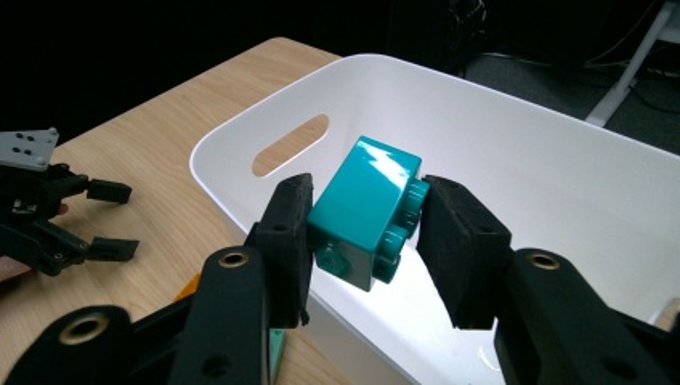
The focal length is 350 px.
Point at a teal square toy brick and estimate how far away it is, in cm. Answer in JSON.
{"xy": [364, 214], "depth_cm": 9.2}
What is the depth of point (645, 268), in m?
0.209
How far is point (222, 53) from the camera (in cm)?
101.3
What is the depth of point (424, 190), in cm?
9.6
